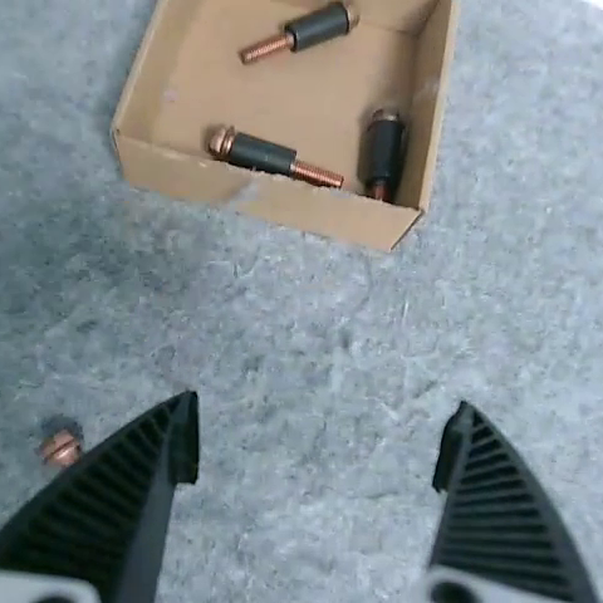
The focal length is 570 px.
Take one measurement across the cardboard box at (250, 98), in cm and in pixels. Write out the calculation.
Actual size ≈ 15.1 cm
Edge pixels: (128, 80), (440, 128)
Size in the image = √((440 - 128)² + (128 - 80)²) = 316 px
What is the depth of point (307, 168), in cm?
30.2
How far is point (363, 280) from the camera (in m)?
0.300
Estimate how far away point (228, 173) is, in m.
0.266
